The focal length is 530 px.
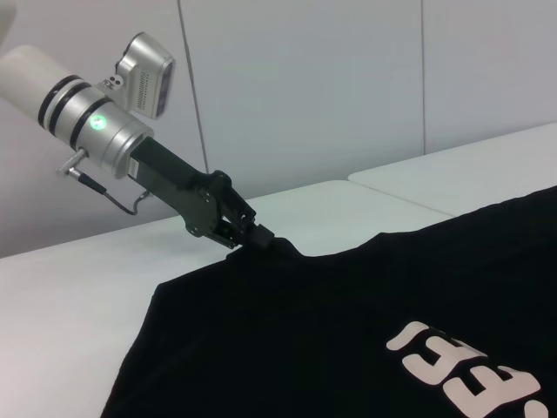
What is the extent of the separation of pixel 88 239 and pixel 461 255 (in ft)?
1.508

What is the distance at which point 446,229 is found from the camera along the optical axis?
1.831 feet

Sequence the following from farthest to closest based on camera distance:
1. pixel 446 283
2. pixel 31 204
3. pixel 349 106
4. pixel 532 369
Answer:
pixel 349 106
pixel 31 204
pixel 446 283
pixel 532 369

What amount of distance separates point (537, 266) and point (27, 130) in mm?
614

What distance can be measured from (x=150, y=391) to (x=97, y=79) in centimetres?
49.2

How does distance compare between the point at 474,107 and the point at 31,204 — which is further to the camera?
the point at 474,107

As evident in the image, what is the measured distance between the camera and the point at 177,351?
39.2 cm

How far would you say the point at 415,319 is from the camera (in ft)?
1.322

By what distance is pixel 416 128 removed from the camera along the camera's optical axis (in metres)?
0.933

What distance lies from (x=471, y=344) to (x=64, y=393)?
28.4 centimetres

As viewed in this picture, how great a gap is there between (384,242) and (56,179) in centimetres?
45.3

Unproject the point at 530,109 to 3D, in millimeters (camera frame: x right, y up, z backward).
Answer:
(469, 192, -1014)

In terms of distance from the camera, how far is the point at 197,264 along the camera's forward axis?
563 mm

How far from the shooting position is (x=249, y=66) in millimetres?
785

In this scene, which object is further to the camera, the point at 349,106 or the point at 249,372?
the point at 349,106

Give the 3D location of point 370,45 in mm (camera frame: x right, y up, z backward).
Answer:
(139, 265, -855)

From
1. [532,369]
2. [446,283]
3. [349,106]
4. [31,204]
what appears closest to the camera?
[532,369]

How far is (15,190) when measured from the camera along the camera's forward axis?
27.62 inches

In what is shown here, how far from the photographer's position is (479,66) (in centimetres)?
94.5

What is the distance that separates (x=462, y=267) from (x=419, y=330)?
0.112m

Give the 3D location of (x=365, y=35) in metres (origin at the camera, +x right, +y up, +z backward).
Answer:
(0.131, 0.279, -0.847)

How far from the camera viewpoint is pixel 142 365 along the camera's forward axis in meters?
0.379

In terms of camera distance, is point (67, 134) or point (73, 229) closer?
point (67, 134)
